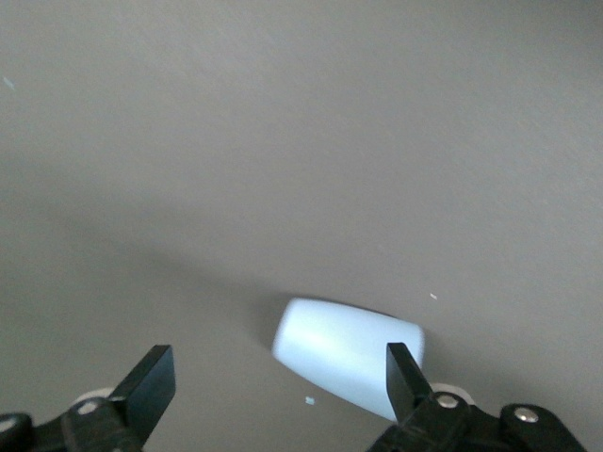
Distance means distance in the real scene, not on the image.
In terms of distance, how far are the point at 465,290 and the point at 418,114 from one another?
0.513ft

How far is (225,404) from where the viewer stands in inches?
13.81

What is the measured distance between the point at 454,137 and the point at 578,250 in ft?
0.46

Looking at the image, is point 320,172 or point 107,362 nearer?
point 320,172

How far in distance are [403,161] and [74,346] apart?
14.24 inches

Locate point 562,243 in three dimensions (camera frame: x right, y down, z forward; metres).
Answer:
(0.217, 0.011, 0.304)

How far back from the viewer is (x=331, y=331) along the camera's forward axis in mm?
307

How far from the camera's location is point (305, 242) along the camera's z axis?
0.33 metres

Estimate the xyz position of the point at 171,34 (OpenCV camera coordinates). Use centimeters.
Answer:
(-11.6, -17.2, 31.8)

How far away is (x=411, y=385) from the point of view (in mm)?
118

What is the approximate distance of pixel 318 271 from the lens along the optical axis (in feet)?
1.07

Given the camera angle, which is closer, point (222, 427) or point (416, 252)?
point (416, 252)

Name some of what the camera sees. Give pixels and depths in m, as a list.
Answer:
- cup (346,355): 0.295 m

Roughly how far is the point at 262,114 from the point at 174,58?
3.66 inches

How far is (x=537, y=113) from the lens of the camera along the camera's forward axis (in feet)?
0.96

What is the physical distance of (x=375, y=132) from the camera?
0.31 meters

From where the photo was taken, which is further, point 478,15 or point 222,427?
point 222,427

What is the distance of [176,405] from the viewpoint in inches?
14.03
